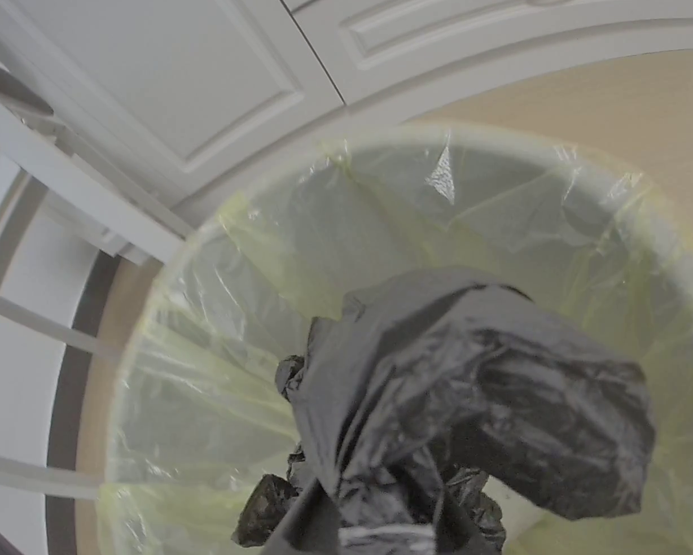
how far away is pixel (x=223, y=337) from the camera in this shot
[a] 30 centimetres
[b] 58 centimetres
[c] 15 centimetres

c

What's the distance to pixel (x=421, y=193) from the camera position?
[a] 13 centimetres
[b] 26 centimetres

a

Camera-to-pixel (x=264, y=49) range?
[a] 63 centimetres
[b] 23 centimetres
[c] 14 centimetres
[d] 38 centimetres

d

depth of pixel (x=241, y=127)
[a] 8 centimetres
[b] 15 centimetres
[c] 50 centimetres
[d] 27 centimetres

c

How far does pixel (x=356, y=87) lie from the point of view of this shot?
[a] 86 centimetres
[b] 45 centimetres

b

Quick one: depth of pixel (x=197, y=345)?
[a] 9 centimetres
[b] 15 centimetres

b

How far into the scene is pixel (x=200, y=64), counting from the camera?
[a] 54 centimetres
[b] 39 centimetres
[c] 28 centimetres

b

